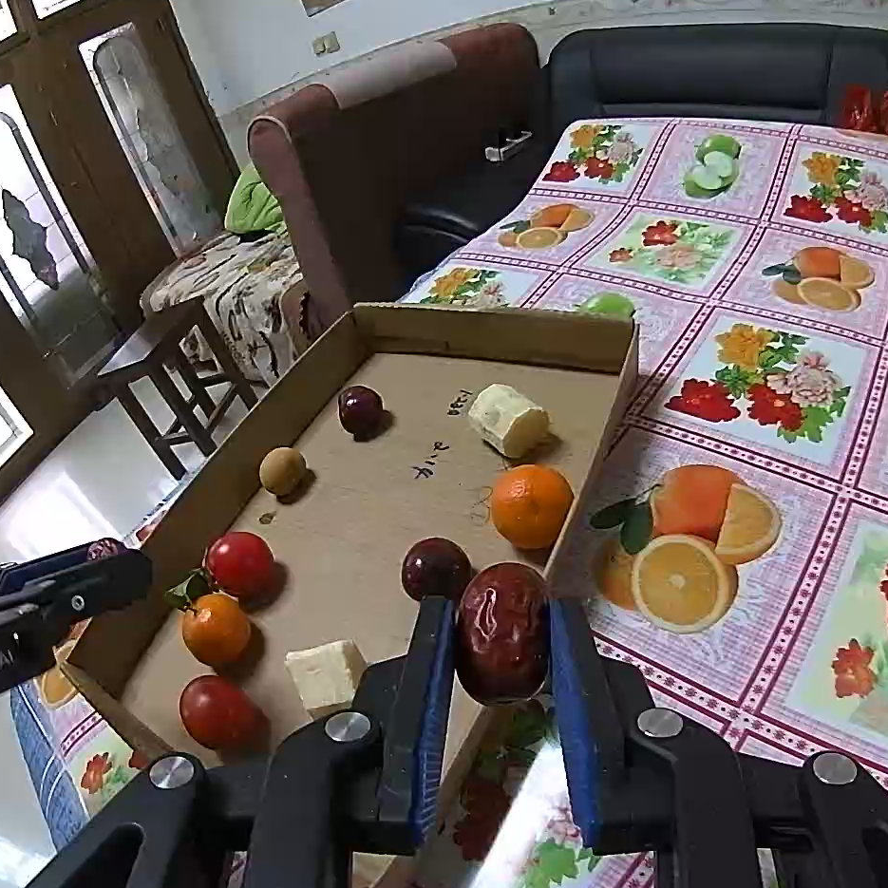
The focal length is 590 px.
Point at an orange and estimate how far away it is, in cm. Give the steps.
Position in the image: (531, 498)
Endpoints: (515, 546), (542, 466)
Size in pixels = sqrt((542 - 515)**2 + (546 - 466)**2) = 84 px
Physical size ~ 3.6 cm
Distance = focal length * physical size / size in pixels = 590 * 3.6 / 84 = 25.3 cm
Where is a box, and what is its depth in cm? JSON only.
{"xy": [373, 498], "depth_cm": 30.7}
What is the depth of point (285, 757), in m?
0.069
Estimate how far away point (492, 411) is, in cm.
29.5
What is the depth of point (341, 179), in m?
1.242
